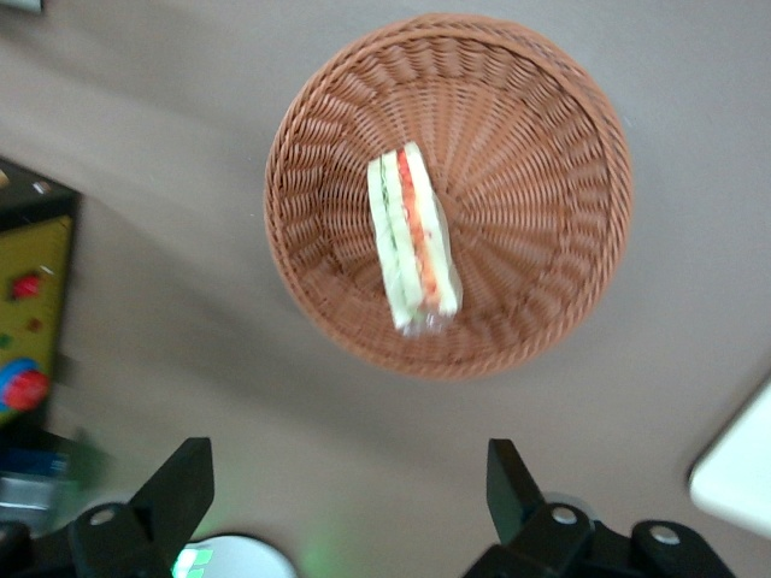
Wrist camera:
### Please say distance from gripper finger tip until the basket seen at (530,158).
30.9 cm

### What advance is still needed to bring the fingertips level with the sandwich?
19.9 cm

### Must the jaws be moved left so they line up with the sandwich? (Y/N)
N

